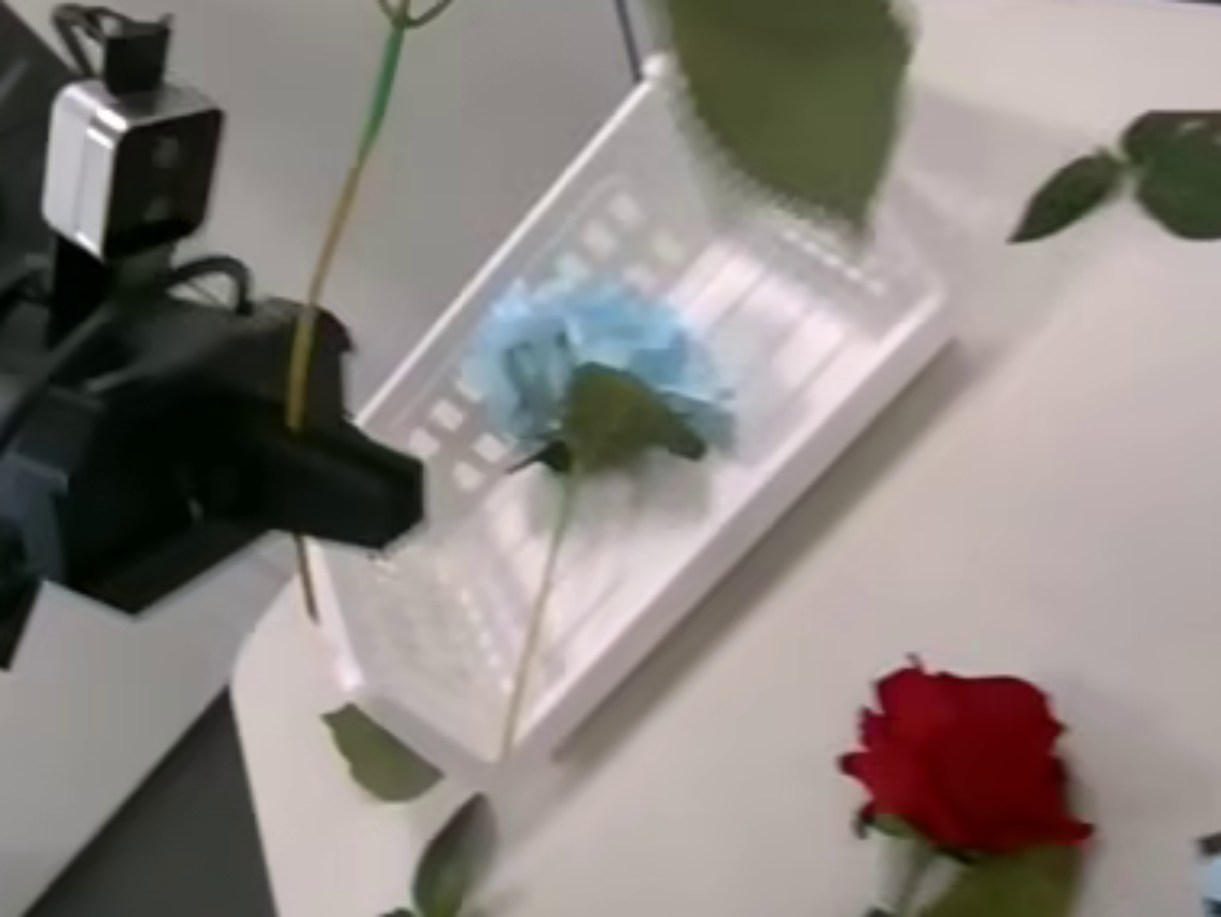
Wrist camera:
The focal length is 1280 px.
Since the red flower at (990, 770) won't move, the bloom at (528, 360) must go to the right in the image to meet it.
Sliding the red flower over to the bloom would move it in the image in this vertical direction: up.
toward the red flower, the camera-relative depth direction for the bloom: closer
